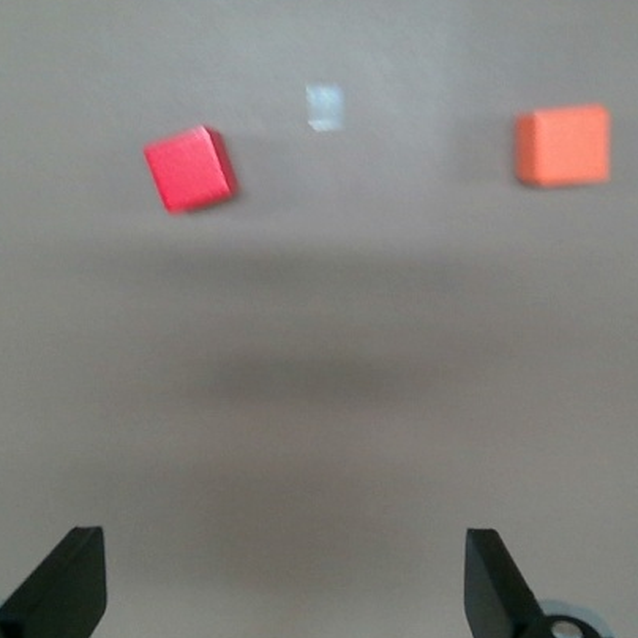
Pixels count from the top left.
### How far forward of the tool tip is the red block seen at (188,163), along the tool axis, in centimeters? A rough figure will do.
Approximately 29 cm.

### I'm aiming for the red block seen at (188,163): left or right from here?
Left.

### wrist camera: gripper needs up or down to point at the red block seen at (188,163)?
Up.

